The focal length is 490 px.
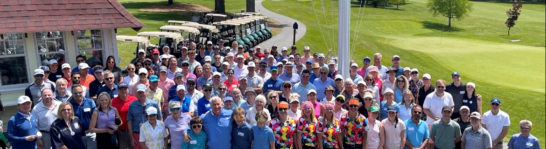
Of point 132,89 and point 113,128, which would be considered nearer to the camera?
point 113,128

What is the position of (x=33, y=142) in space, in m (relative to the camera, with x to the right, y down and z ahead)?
(-3.92, 1.11, 8.05)

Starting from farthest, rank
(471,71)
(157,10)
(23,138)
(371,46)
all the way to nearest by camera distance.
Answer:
(157,10), (371,46), (471,71), (23,138)

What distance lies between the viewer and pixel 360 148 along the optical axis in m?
7.68

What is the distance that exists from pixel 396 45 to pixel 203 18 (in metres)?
14.2

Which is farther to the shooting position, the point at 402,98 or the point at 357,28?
the point at 357,28

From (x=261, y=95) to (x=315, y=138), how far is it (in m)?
1.06

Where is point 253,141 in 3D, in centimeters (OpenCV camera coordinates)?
(-29, 100, 732)

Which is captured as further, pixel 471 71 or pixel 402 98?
pixel 471 71

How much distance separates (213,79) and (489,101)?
12626 millimetres

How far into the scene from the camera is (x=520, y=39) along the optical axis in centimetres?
4169

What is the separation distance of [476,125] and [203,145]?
4.27m

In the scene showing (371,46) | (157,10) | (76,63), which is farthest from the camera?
(157,10)

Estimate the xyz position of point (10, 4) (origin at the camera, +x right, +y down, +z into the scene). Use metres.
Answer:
(-5.73, -1.53, 10.72)

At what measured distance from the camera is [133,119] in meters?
8.05

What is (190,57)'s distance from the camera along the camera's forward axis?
11.3m

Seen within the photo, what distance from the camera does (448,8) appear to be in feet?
176

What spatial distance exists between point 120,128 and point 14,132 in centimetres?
159

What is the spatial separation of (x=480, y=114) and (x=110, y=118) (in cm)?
654

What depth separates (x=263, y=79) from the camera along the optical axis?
33.4 ft

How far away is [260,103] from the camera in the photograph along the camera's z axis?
7.50 meters

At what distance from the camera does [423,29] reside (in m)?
48.9

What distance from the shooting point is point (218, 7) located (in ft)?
133
